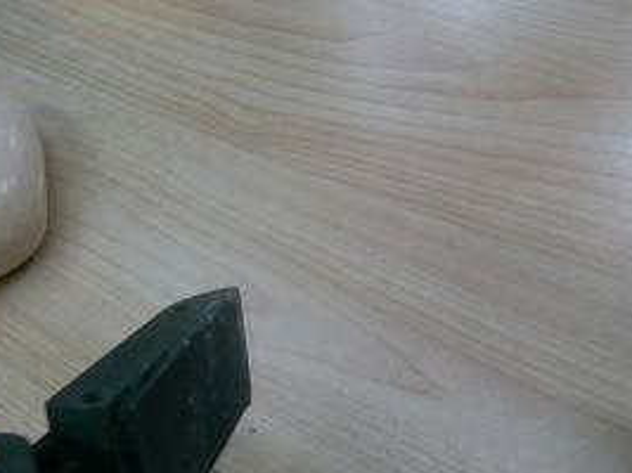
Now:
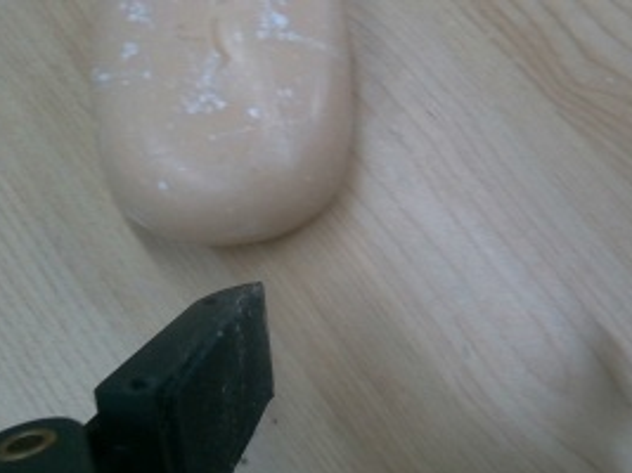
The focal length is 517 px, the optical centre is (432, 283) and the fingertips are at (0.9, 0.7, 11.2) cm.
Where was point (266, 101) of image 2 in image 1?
out of view
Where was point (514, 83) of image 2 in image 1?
[196, 139]
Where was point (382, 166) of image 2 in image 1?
[91, 216]
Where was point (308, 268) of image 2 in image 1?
[35, 305]
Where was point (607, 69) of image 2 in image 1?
[266, 112]
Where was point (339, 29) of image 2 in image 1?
[23, 124]
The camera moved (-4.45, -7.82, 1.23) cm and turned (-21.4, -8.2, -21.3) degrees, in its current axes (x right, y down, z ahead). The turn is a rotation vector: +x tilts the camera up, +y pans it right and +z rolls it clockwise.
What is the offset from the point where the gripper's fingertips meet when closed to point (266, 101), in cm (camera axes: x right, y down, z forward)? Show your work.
Match in image 1: out of view, so can't triangulate
Depth by eye: about 10.5 cm
Right of the camera = (x - centre x) * depth / focal length = (266 - 432) * 10.5 / 517 = -3.4 cm
Down from the camera = (y - centre y) * depth / focal length = (101 - 283) * 10.5 / 517 = -3.7 cm
From the fingertips = (right, down, depth) - fingertips = (-3.4, -3.7, 10.5) - (0.9, 0.7, 11.2) = (-4.3, -4.4, -0.7) cm
Would the fingertips close on that exact spot? no
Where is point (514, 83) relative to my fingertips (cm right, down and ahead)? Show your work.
Match in image 1: (196, 139)
Lens distortion: small
Without the rotation = (196, 139) rotated by (21.4, 8.2, 21.3) degrees = (355, -171)
Parallax in y = -171 - 83 = -254 px
Pixels from centre = -171 - 283 = -454 px
Depth = (focal length * move down - pixels from centre * move ahead) / parallax = (517 * (-7.82) - (-454) * 1.23) / (-254) = (-4042.94 - (-558.42)) / (-254) = -3484.52 / (-254) = 13.7 cm
Right of the camera = (x - centre x) * depth / focal length = (514 - 432) * 13.7 / 517 = 2.2 cm
Down from the camera = (y - centre y) * depth / focal length = (83 - 283) * 13.7 / 517 = -5.3 cm
From the fingertips = (right, down, depth) - fingertips = (2.2, -5.3, 13.7) - (0.9, 0.7, 11.2) = (1.3, -6.0, 2.5) cm
Would the fingertips close on that exact spot? no
